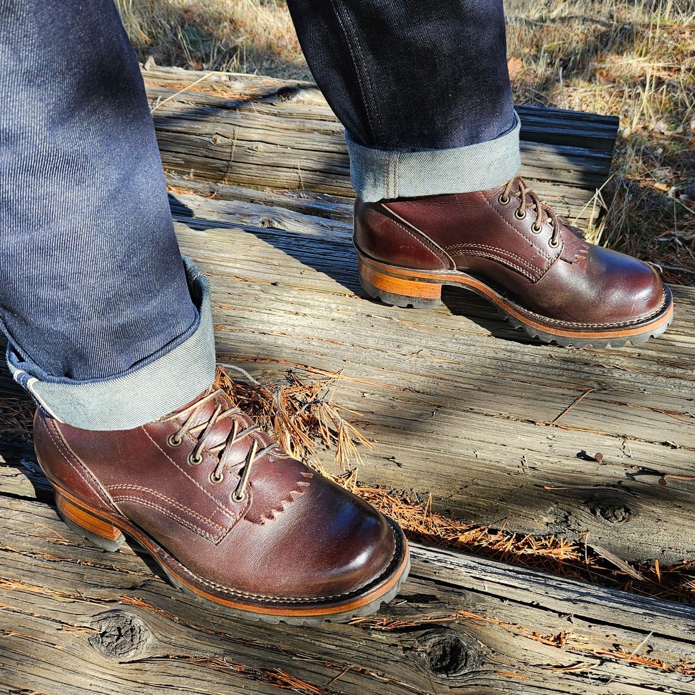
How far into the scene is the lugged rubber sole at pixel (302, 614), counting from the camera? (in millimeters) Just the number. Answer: 789
